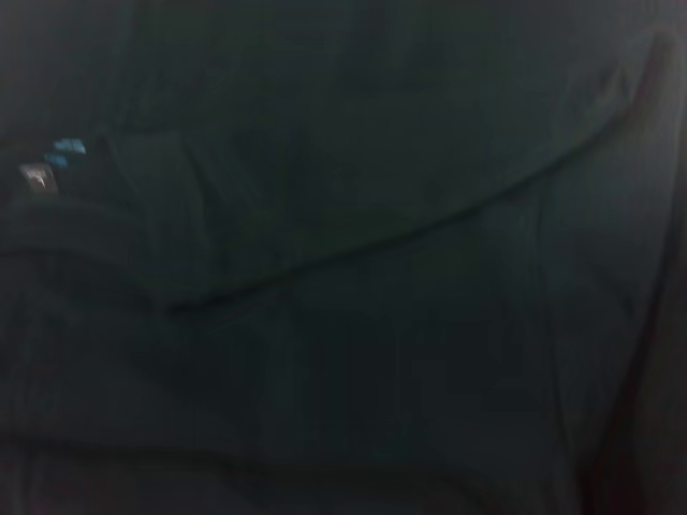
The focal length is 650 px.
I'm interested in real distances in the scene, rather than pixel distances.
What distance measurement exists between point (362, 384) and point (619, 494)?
0.292 ft

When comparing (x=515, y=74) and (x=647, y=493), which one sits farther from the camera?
(x=515, y=74)

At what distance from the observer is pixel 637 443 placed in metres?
0.197

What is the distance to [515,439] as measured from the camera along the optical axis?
0.684ft

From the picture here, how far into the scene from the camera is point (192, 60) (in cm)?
34.1

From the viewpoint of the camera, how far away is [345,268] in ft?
0.842

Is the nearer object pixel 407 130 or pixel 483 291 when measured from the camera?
pixel 483 291

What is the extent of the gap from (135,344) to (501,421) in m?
0.158

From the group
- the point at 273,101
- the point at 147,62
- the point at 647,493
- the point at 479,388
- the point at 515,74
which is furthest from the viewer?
the point at 147,62

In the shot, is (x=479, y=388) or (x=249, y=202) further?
(x=249, y=202)

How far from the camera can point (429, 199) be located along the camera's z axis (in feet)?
0.835

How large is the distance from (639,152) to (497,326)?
8.0 centimetres

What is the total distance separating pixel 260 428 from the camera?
24.3cm

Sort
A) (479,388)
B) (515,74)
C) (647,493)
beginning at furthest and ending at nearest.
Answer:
(515,74), (479,388), (647,493)

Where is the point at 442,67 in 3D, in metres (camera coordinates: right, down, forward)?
(0.039, -0.082, 0.278)

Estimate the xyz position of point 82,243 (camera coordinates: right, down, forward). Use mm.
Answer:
(-131, -8, 320)

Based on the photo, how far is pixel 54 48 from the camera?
1.289ft

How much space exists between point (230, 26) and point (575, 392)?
0.817 feet

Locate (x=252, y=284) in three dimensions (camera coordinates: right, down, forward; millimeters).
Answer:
(-41, 11, 271)

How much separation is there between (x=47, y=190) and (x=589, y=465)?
29.1 centimetres

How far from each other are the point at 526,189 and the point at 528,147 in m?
0.018

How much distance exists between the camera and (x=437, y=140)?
26.4 centimetres

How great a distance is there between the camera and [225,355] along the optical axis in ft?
0.859
